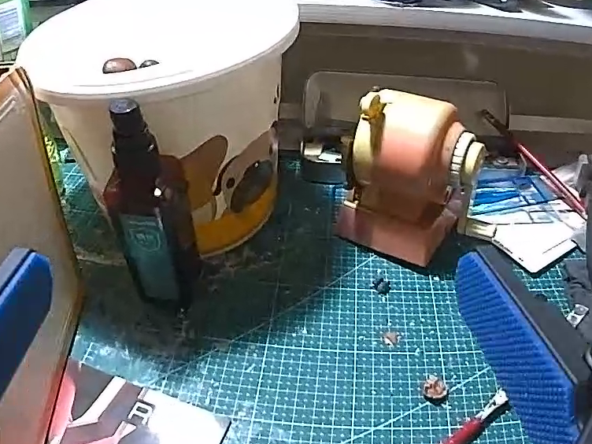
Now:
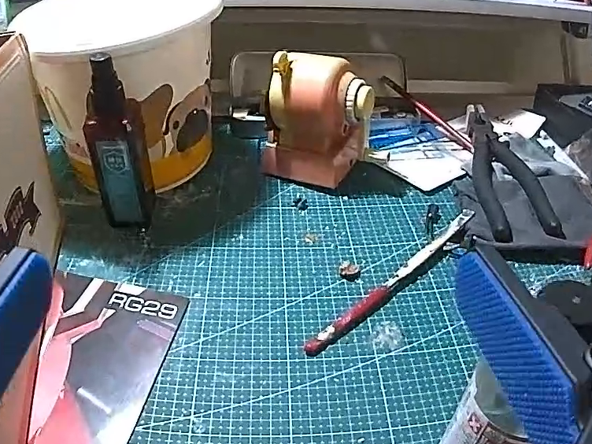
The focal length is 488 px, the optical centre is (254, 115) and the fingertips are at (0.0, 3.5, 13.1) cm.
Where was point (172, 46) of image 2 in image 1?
[229, 86]
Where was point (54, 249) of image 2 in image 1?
[69, 328]
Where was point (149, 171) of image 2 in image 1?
[193, 237]
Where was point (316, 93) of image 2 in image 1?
[414, 150]
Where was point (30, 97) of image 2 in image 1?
[33, 144]
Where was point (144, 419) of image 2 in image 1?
out of view
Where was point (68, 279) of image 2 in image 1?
[83, 374]
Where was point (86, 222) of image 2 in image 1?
[112, 287]
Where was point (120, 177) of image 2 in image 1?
[151, 255]
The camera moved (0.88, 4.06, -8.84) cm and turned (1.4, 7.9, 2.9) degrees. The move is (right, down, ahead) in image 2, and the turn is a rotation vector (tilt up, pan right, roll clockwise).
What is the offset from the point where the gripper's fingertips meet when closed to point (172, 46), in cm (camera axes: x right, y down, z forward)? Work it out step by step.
In image 1: (229, 86)
Lens distortion: small
Corrected for the turn = (229, 86) rotated by (-1.4, -7.9, -2.9) degrees = (160, 101)
Disparity in y = 101 − 46 = 55 px
Pixels from centre = 101 − 115 = -14 px
Depth = (focal length × move down − pixels from centre × move ahead) ÷ disparity = (488 × 4.06 − (-14) × (-8.84)) ÷ 55 = (1981.28 − 123.76) ÷ 55 = 1857.52 ÷ 55 = 33.8 cm
Right of the camera ≈ -5.8 cm
Down from the camera ≈ -4.9 cm
From the fingertips = (right, down, depth) − fingertips = (-5.8, -4.9, 33.8) − (0.0, 3.5, 13.1) = (-5.8, -8.4, 20.7) cm
Between the fingers? no
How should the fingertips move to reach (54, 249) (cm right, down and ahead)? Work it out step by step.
In image 1: (69, 328)
Lens distortion: too large to triangulate
Depth by eye ≈ 31.2 cm
Right of the camera ≈ -14.0 cm
Down from the camera ≈ 9.4 cm
From the fingertips = (right, down, depth) − fingertips = (-14.0, 9.4, 31.2) − (0.0, 3.5, 13.1) = (-14.0, 5.9, 18.1) cm
Between the fingers? no
